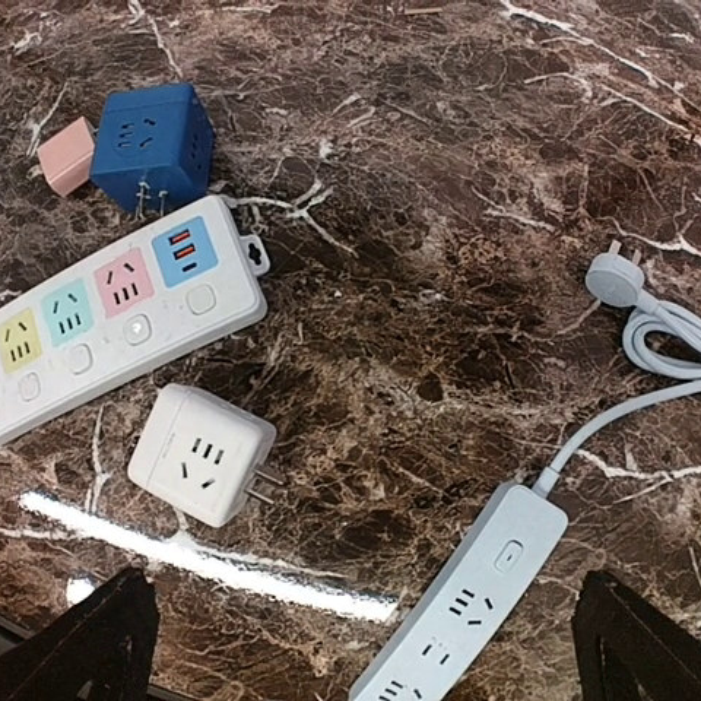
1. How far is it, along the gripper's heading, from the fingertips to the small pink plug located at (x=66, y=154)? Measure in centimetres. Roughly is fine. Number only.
25
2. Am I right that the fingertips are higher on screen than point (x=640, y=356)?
no
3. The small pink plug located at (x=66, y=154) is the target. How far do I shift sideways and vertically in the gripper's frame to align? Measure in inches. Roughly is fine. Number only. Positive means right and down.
(-8, -3)
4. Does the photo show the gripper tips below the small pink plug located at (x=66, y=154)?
yes
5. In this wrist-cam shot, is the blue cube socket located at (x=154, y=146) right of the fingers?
no
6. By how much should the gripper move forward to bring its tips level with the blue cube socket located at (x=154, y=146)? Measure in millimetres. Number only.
211
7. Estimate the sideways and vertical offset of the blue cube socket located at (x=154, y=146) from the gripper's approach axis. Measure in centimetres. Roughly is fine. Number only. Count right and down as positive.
(-12, -8)
